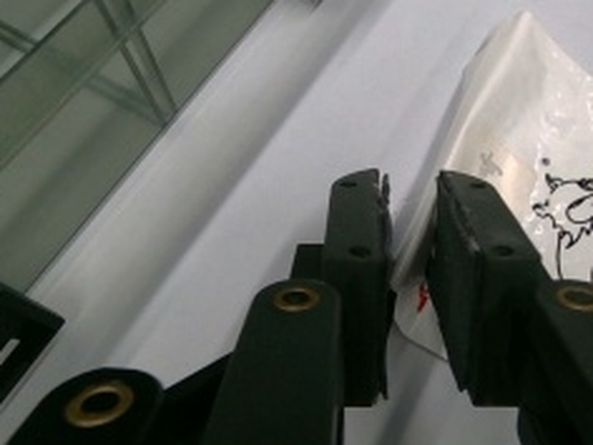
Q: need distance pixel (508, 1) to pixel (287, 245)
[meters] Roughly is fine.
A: About 0.09 meters.
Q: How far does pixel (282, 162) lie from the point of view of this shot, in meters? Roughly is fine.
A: Around 0.12 meters.
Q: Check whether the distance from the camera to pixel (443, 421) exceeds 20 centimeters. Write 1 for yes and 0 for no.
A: 0
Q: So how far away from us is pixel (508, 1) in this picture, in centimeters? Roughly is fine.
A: It's 14 centimeters away.
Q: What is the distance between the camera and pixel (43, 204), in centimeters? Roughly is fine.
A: That's 11 centimeters.
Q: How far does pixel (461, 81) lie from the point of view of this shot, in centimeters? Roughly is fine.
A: Pixel (461, 81) sits about 13 centimeters away.
